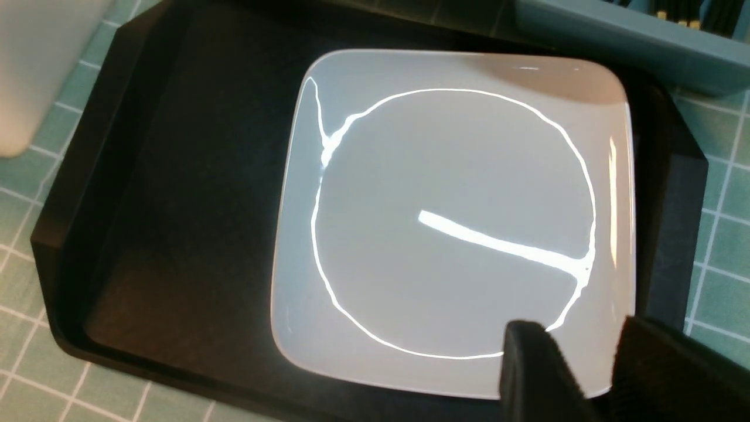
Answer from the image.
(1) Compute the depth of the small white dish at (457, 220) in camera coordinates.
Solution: I'd estimate 38.2 centimetres.
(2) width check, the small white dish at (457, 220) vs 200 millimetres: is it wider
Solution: Yep
